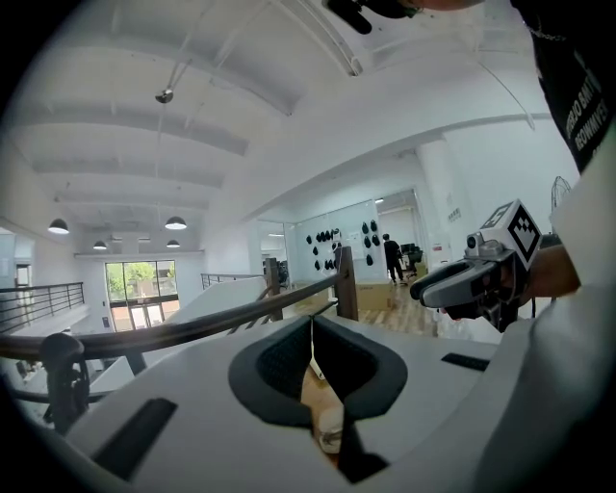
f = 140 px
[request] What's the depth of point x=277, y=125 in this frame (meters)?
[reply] 2.09 m
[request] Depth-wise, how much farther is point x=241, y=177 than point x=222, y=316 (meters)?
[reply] 2.32 m
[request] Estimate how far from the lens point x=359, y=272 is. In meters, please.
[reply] 3.30 m
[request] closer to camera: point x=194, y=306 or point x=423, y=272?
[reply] Point x=194, y=306
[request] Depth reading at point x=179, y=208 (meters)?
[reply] 3.81 m
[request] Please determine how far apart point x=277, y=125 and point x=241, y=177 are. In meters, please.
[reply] 1.36 m
